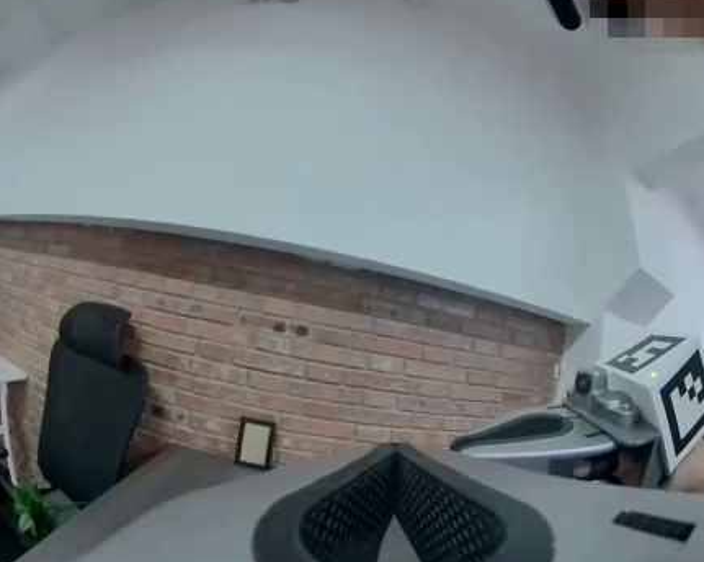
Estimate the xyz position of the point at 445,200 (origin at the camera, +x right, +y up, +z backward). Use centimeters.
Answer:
(29.7, 27.2, -76.1)

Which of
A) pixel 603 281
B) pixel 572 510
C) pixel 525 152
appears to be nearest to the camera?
pixel 572 510

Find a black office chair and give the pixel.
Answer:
[89,391]

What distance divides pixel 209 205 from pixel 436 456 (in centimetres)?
84.6

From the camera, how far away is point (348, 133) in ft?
2.595

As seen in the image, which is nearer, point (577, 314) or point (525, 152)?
point (577, 314)

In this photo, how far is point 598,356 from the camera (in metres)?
0.640

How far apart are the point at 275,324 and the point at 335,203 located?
0.425 metres

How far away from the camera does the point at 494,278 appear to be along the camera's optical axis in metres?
0.718

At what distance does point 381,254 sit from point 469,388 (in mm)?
585

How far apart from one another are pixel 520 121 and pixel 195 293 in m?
1.506

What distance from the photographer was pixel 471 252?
73.0 cm

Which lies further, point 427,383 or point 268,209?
point 427,383

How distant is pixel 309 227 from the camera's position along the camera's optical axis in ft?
2.340

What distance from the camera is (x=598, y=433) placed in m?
0.095

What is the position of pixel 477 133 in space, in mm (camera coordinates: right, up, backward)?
(473, 605, -840)

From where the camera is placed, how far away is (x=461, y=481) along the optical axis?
2.39 inches

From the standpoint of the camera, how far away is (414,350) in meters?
0.798
